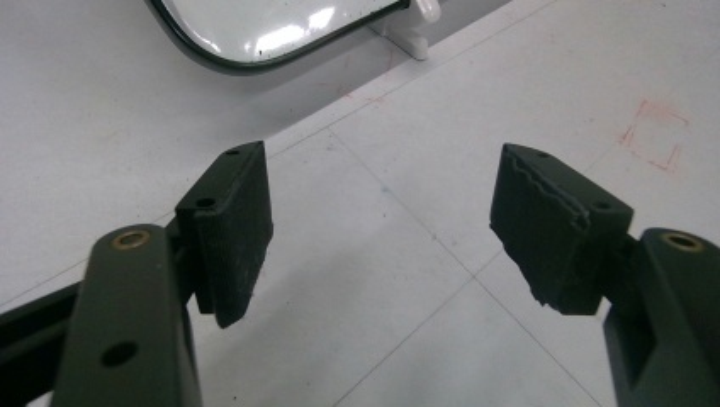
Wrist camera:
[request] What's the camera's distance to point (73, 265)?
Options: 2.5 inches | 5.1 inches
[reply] 5.1 inches
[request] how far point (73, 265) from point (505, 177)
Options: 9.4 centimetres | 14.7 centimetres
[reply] 14.7 centimetres
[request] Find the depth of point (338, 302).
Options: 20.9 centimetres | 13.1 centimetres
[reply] 13.1 centimetres
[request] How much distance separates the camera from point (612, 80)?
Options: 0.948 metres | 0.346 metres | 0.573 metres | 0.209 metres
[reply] 0.209 metres
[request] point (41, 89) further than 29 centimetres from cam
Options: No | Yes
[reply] No
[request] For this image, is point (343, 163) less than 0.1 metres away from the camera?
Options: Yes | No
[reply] No
